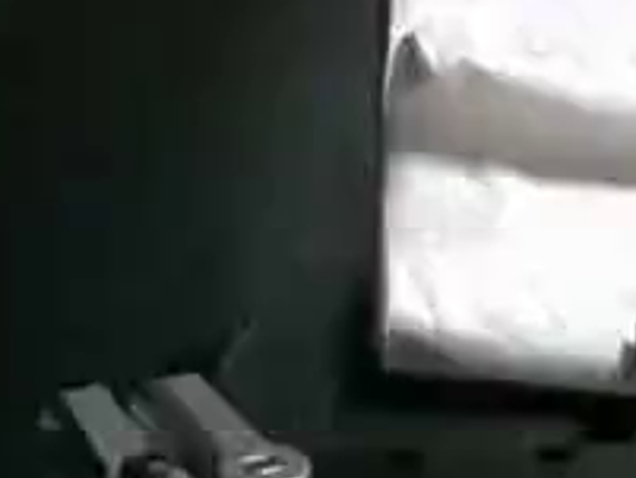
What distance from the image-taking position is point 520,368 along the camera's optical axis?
0.224 metres

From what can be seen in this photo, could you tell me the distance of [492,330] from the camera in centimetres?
22.8

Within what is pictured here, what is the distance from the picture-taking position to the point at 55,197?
0.934 ft

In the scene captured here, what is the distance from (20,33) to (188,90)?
0.067 meters

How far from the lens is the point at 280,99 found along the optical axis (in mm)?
328

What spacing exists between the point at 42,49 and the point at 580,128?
0.582ft

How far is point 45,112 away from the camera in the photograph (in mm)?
317

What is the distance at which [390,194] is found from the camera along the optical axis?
0.277 meters

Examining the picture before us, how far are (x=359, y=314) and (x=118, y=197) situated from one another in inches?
3.02

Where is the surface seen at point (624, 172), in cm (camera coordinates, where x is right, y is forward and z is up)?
(8.6, 28.6, 1.9)

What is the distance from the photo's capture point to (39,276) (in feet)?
0.853

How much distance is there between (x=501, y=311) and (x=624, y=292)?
0.102 feet

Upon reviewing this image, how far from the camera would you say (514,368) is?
0.224m

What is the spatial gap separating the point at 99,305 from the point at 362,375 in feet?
0.214

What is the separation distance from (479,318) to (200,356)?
6.3cm

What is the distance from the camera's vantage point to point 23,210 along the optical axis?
280 mm

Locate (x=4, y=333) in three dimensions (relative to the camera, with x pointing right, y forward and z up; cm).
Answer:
(-7.0, 24.6, -2.0)

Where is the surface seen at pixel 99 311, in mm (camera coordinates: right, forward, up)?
(-50, 252, -16)
